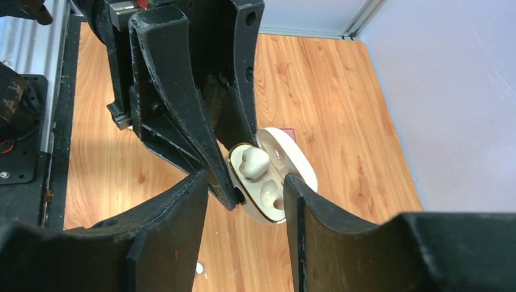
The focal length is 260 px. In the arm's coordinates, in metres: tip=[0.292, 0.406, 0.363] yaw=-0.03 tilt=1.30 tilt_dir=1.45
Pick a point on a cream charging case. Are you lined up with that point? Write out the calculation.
Cream charging case: at (260, 188)
Spot straight below the gripper: (243, 178)
Offset right in the picture ≈ 0.010 m
Offset up in the picture ≈ -0.006 m
Picture right, in the arm's axes = (cos(yaw), sin(yaw)) = (cos(-0.03), sin(-0.03)) = (1.000, -0.030)
Picture up, in the arm's axes = (-sin(yaw), cos(yaw)) = (0.030, 1.000)
Move = offset right × picture right + offset up × picture up = 0.010 × (1.000, -0.030) + (-0.006) × (0.030, 1.000) = (0.010, -0.006) m
Goal = tip + move = (0.292, 0.406) + (0.010, -0.006) = (0.302, 0.400) m
Length of the move = √(0.010² + (-0.006)²) = 0.012 m
Lined up (within 0.02 m)? 0.012 < 0.02, so yes
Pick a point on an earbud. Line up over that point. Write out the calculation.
Earbud: at (253, 166)
Spot straight below the gripper: (243, 178)
Offset right in the picture ≈ 0.004 m
Offset up in the picture ≈ 0.005 m
Picture right, in the arm's axes = (cos(yaw), sin(yaw)) = (cos(-0.03), sin(-0.03)) = (1.000, -0.030)
Picture up, in the arm's axes = (-sin(yaw), cos(yaw)) = (0.030, 1.000)
Move = offset right × picture right + offset up × picture up = 0.004 × (1.000, -0.030) + 0.005 × (0.030, 1.000) = (0.004, 0.005) m
Goal = tip + move = (0.292, 0.406) + (0.004, 0.005) = (0.296, 0.411) m
Length of the move = √(0.004² + 0.005²) = 0.006 m
Lined up before the move (within 0.02 m)? 0.006 < 0.02, so yes
